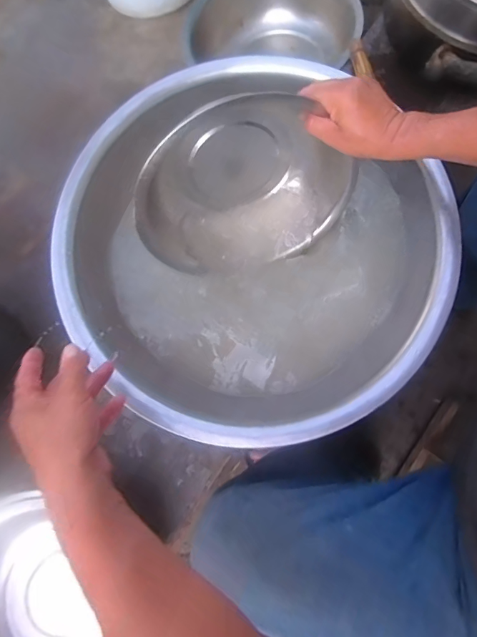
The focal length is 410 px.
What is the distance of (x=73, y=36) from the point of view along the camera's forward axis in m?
0.903

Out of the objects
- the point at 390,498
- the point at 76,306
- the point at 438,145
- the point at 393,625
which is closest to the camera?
the point at 438,145

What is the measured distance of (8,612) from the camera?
2.037ft

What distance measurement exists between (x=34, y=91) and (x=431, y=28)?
2.815 feet

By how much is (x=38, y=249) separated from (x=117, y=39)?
1.743 ft

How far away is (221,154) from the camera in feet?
1.714

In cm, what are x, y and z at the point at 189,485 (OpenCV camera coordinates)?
(-6.4, 22.5, 63.1)

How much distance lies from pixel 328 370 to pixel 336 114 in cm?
32.9

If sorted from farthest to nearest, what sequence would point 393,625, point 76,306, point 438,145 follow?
1. point 76,306
2. point 393,625
3. point 438,145

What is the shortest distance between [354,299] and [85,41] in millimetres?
888

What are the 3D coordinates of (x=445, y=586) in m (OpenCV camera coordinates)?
(0.198, 0.245, 0.416)

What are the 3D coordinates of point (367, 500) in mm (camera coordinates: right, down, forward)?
(140, 185, 458)

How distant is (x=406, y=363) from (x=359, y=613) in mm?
239

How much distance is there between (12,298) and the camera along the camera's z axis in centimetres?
79.3

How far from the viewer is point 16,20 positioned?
0.924 metres

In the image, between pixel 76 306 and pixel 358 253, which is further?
pixel 358 253

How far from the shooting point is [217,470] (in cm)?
63.4

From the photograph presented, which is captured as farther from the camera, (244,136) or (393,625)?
(244,136)

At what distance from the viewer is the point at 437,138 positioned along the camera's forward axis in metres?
0.360

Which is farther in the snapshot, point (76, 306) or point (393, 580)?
point (76, 306)

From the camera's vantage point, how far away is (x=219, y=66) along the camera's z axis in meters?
0.527

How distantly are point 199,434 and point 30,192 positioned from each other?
66.9 cm

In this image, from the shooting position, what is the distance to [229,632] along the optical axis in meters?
0.314
